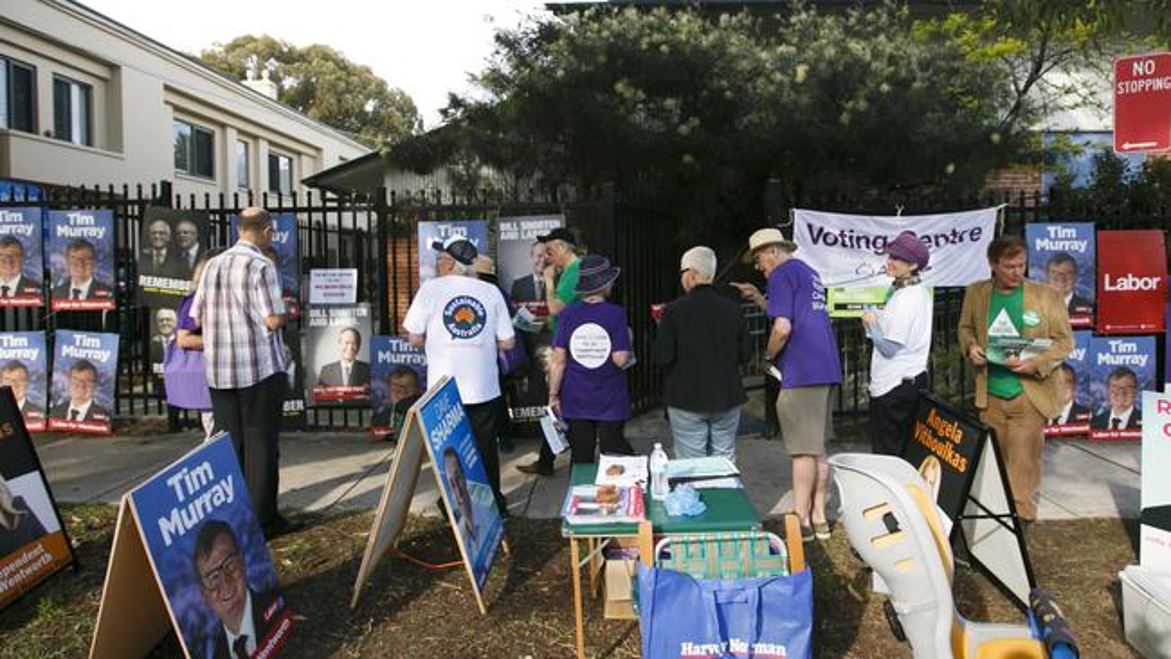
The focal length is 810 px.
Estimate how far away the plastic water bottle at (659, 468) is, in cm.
373.4
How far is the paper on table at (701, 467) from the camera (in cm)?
399.8
